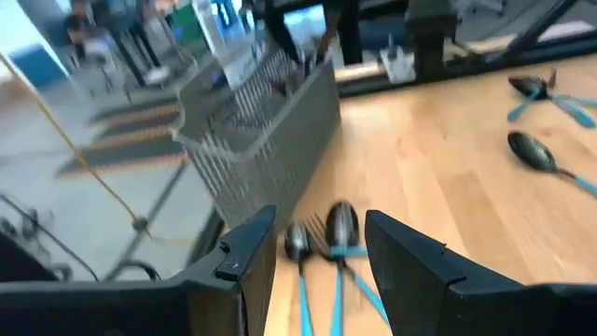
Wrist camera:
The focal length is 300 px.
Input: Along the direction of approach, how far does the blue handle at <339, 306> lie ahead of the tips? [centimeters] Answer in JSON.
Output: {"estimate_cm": 13.9}
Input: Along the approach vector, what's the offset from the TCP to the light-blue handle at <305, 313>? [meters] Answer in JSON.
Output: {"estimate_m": 0.139}
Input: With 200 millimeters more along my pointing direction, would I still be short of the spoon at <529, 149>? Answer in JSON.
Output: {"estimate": true}
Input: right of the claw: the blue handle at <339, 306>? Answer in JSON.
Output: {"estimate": true}
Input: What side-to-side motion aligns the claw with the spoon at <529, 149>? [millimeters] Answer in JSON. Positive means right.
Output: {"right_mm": 276}
